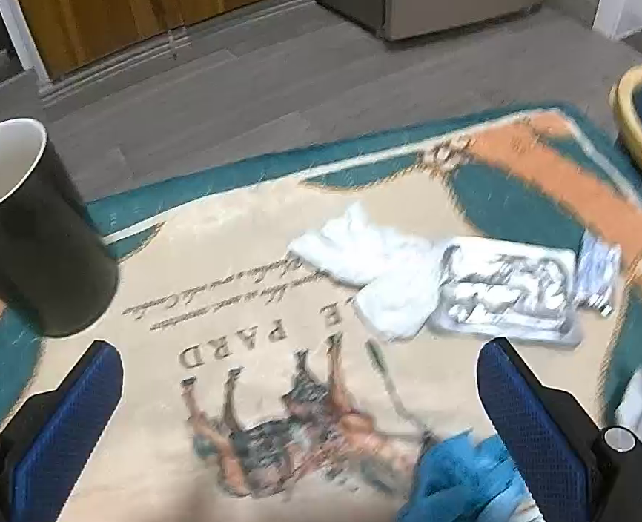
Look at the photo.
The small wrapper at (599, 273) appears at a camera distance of 10.3 inches.
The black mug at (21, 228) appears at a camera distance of 7.4 inches.
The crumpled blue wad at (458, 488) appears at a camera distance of 6.9 inches.
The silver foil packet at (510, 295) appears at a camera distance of 10.0 inches.
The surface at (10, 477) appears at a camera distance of 2.3 inches.
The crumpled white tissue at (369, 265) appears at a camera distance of 10.5 inches.
